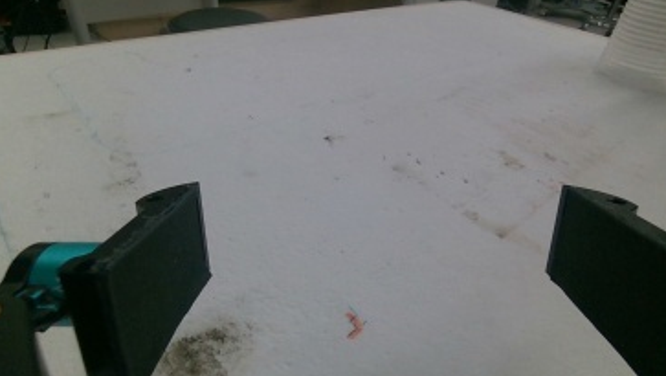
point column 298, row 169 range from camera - 8.9 in.
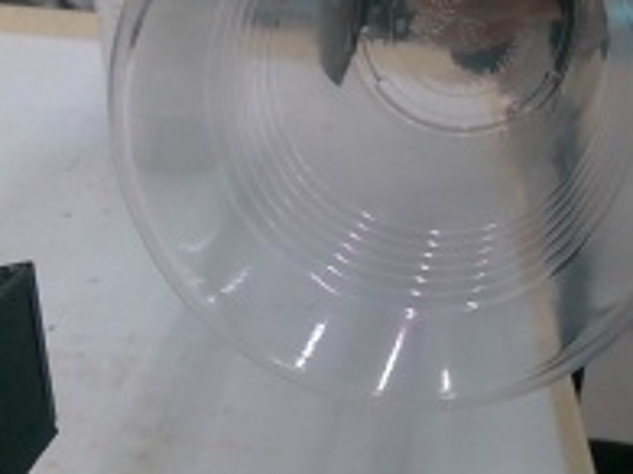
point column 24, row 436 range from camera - 3.4 in.
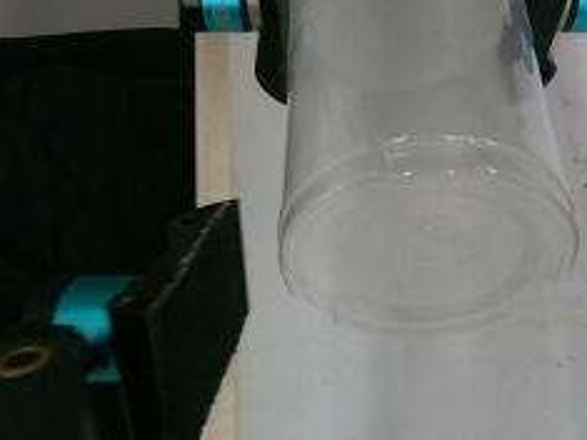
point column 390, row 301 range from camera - 4.8 in.
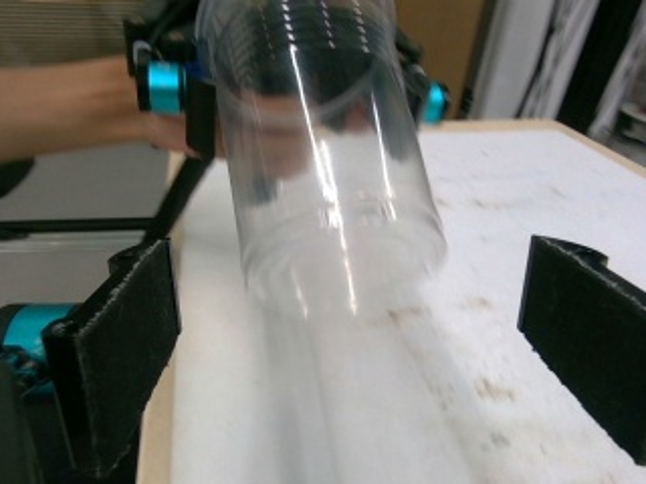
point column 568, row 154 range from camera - 21.9 in.
